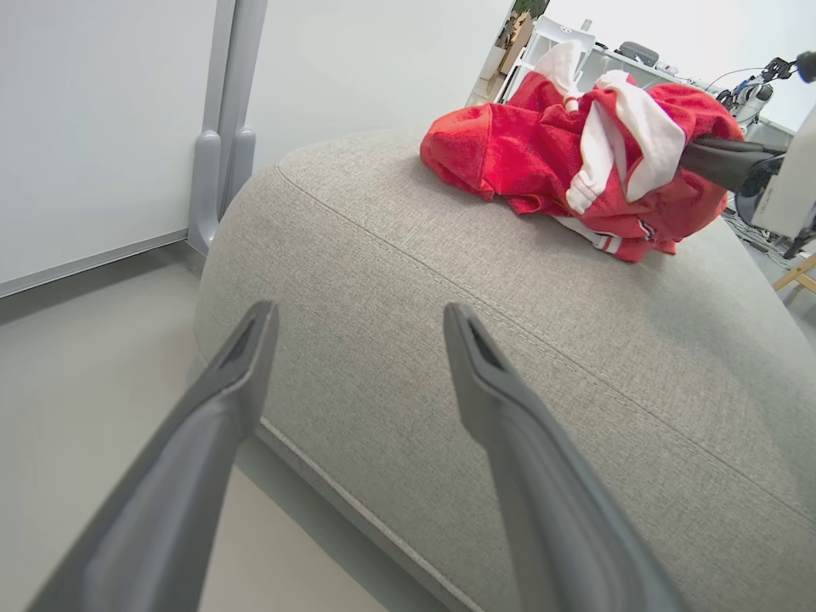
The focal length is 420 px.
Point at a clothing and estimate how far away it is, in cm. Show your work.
Location: (572, 151)
Endpoints: (499, 104), (724, 202)
Size in the image = √((724 - 499)² + (202 - 104)²) = 245 px
Real size ≈ 17.6 cm
Distance = focal length · real size / size in the image = 420 · 17.6 / 245 = 30.2 cm
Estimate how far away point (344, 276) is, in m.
0.301
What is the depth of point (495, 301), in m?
0.274
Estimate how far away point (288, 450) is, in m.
0.402
